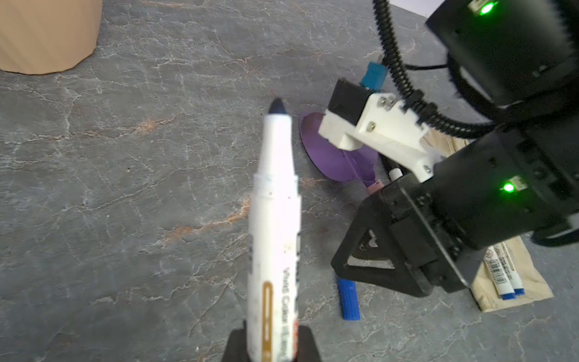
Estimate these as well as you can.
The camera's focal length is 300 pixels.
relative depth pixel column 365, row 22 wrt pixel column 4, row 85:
32.1 centimeters
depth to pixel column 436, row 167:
20.6 centimeters
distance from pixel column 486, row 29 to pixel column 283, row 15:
35.7 centimeters
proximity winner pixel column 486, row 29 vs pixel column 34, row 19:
Pixel column 486, row 29
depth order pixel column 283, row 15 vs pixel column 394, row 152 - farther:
Pixel column 283, row 15
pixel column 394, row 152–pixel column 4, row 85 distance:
31.1 centimeters
